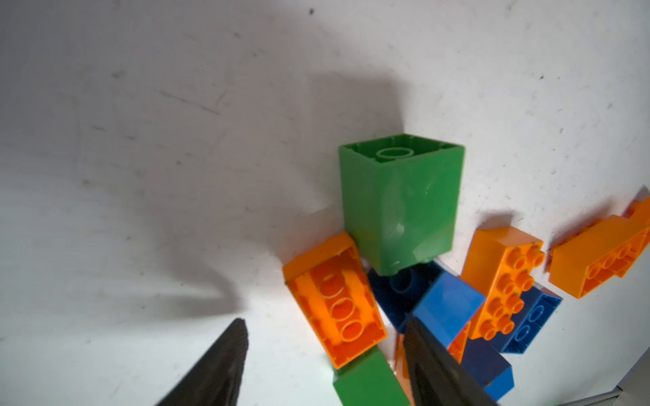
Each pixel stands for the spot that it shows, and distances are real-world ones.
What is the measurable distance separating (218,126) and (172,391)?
73 mm

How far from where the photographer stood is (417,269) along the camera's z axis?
0.104m

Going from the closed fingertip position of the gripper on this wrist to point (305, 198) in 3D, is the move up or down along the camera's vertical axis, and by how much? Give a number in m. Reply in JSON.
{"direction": "up", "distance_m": 0.051}

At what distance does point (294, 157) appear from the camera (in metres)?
0.089

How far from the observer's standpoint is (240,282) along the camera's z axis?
0.100 m

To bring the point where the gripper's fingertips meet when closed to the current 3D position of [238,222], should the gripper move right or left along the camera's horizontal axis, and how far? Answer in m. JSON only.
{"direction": "left", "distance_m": 0.033}

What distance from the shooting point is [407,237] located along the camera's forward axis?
0.078 m

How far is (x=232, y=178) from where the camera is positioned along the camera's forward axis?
84mm

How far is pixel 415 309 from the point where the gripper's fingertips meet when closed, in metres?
0.040

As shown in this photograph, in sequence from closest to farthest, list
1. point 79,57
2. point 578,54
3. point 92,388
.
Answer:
point 79,57
point 92,388
point 578,54

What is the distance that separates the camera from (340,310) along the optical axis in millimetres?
110

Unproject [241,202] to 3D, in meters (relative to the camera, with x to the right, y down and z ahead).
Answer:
(-0.032, 0.002, 0.088)

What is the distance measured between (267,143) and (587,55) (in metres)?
0.170

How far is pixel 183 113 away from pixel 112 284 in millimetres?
64

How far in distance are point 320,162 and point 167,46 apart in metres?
0.058

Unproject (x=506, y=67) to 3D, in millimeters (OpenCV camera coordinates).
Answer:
(85, -56, 106)

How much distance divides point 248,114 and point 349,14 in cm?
4.7

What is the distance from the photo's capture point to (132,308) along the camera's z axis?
88 millimetres

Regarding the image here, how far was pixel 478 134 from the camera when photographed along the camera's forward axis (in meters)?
0.114

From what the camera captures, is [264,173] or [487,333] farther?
[487,333]

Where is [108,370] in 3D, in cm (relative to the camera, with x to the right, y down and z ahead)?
(-8.8, 6.6, 9.3)

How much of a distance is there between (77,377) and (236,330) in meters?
0.068

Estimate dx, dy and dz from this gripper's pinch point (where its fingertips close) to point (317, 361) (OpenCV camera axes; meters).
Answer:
(-0.003, 0.038, 0.039)

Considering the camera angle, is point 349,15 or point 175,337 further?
point 175,337

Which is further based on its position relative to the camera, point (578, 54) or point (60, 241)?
point (578, 54)

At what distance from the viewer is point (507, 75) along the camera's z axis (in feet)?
0.352

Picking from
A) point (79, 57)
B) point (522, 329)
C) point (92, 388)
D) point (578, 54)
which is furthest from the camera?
point (522, 329)
